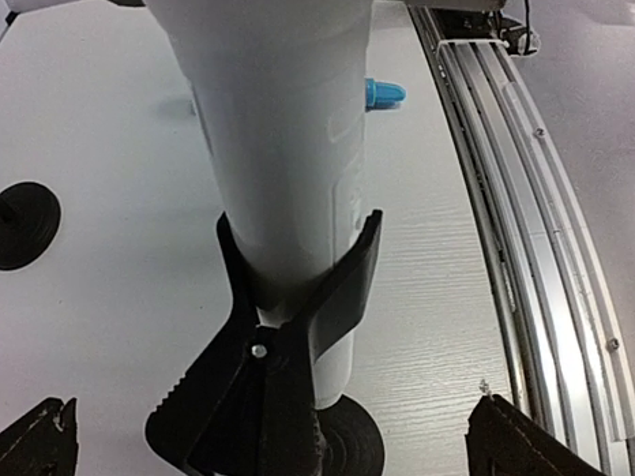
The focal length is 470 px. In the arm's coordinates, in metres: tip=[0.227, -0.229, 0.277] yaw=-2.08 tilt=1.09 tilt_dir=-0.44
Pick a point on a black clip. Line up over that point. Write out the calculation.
Black clip: at (239, 418)
Where the gripper would land: (272, 432)
Offset right in the picture ≈ -0.006 m
Offset up in the picture ≈ 0.002 m
Picture right, in the arm's axes = (cos(yaw), sin(yaw)) = (cos(-2.08), sin(-2.08)) = (-0.487, -0.873)
Picture up, in the arm's axes = (-sin(yaw), cos(yaw)) = (0.873, -0.487)
Move = offset right × picture right + offset up × picture up = -0.006 × (-0.487, -0.873) + 0.002 × (0.873, -0.487) = (0.005, 0.004) m
New position = tip + move = (0.227, -0.229) + (0.005, 0.004) = (0.232, -0.225) m
Distance to move = √(0.005² + 0.004²) = 0.006 m
Lined up before moving (within 0.02 m)? 0.006 < 0.02, so yes
